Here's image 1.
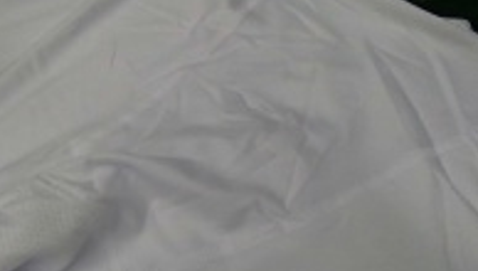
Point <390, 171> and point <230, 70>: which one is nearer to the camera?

Point <390, 171>.

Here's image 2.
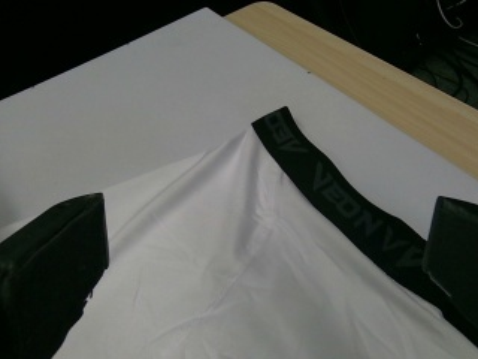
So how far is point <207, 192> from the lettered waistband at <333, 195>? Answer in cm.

10.0 cm.

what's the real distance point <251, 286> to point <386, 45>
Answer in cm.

131.4 cm.

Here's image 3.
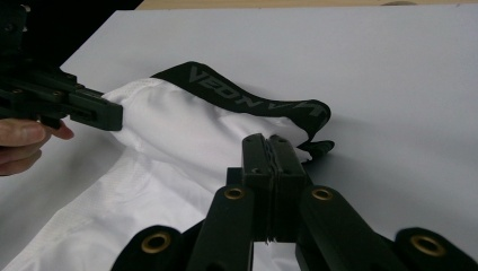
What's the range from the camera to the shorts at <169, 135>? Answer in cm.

15.1 cm.

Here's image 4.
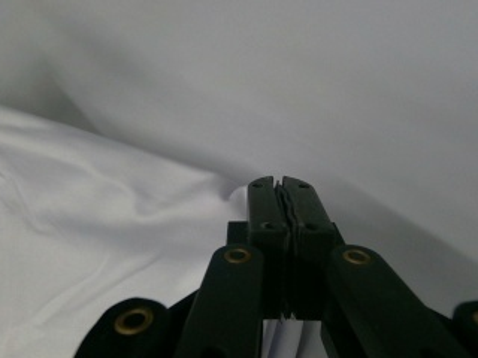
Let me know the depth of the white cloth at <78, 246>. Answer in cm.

18.2 cm.

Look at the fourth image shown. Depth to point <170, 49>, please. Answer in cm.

22.2 cm.

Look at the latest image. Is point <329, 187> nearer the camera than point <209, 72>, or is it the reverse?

Point <329, 187>.

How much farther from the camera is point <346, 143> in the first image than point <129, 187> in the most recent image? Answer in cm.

7.7 cm.

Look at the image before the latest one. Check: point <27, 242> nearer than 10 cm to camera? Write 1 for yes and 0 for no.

0

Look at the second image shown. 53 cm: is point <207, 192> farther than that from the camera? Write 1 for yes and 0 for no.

0

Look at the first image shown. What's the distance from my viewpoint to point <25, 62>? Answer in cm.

30.0 cm.

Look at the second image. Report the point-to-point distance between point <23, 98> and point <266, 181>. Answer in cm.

30.6 cm.

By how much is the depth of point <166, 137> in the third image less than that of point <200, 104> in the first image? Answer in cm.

11.7 cm.

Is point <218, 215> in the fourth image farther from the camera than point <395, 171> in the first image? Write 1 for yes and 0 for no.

0

